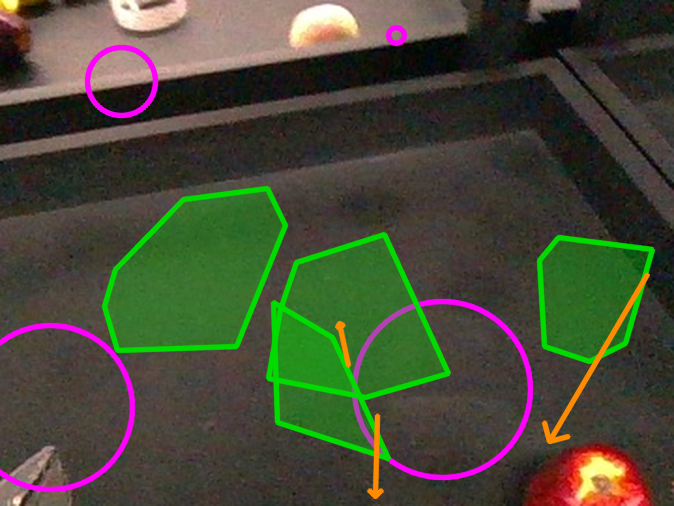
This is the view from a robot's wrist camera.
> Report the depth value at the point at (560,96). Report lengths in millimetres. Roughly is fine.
751 millimeters.
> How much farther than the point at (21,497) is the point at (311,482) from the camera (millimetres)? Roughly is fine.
427 millimeters.
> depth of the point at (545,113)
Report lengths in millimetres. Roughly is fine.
778 millimeters.
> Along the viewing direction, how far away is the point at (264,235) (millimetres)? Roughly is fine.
687 millimeters.
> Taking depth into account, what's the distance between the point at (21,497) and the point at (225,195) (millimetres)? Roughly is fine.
656 millimeters.
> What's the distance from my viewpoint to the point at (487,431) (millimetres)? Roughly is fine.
536 millimeters.
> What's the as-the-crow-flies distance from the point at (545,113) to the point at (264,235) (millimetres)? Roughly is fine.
318 millimeters.
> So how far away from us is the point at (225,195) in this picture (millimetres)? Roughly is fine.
728 millimeters.
